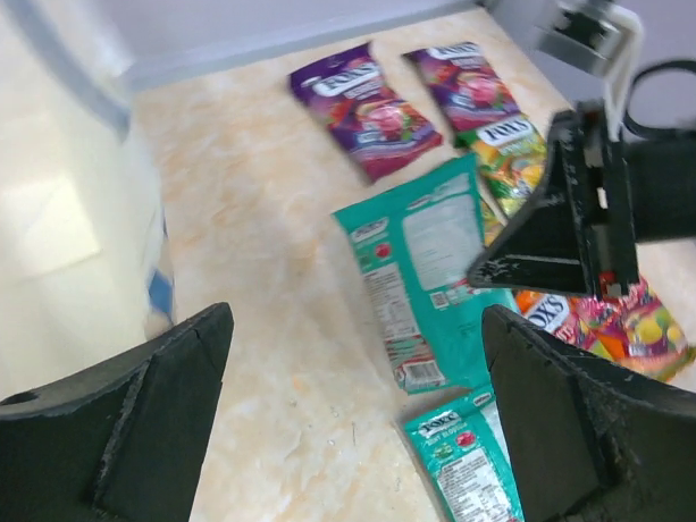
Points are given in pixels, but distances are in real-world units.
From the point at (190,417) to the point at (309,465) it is 29cm.
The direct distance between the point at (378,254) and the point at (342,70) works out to 30cm.
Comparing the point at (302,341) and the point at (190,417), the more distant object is the point at (302,341).
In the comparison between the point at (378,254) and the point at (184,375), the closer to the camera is the point at (184,375).
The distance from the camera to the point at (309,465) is 37cm.
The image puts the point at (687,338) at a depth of 56cm.
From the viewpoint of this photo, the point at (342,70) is 55cm away.
